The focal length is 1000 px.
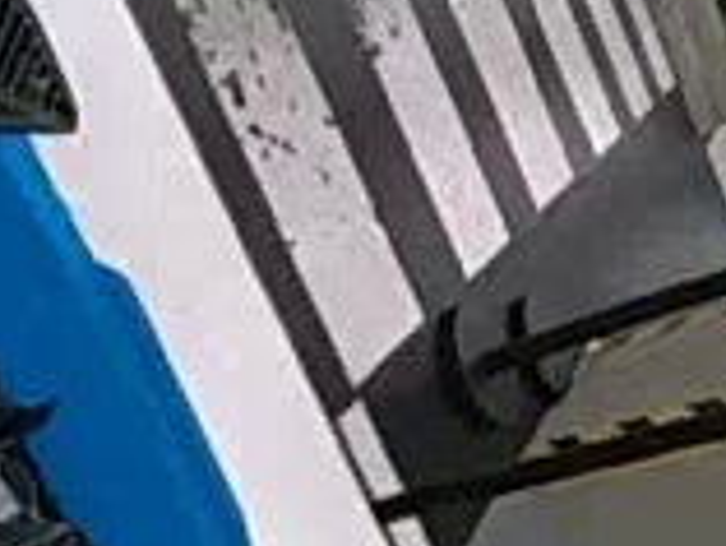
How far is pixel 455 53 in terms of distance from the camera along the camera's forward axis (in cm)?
310.3

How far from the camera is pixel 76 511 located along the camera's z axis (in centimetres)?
34.6

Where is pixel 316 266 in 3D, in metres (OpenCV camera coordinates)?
(-0.092, -0.012, 2.040)

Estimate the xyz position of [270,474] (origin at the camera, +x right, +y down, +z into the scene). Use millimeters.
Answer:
(-46, 102, 503)

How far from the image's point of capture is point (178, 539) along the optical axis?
338 mm

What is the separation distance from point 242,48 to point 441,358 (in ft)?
2.776

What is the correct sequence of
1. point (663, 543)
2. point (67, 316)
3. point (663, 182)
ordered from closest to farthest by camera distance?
point (67, 316) < point (663, 543) < point (663, 182)

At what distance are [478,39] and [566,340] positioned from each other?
1.306m

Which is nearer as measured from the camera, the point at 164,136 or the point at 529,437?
the point at 164,136

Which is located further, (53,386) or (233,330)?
(233,330)

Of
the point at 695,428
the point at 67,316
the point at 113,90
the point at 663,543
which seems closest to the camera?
the point at 67,316

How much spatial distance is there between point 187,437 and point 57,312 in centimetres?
5.9

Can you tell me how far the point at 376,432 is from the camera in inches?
79.94

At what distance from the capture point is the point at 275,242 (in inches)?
76.26

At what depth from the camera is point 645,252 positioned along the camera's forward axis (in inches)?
169.86

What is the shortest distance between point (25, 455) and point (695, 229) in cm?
539.7

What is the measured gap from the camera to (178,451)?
1.098ft

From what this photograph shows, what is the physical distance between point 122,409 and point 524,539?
7.249ft

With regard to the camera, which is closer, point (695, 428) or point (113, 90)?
point (113, 90)

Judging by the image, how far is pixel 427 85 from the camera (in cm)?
283.3

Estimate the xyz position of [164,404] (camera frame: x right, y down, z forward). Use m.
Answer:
(-0.066, 0.044, 0.334)

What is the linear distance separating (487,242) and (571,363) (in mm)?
516

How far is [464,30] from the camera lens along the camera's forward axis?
128.19 inches
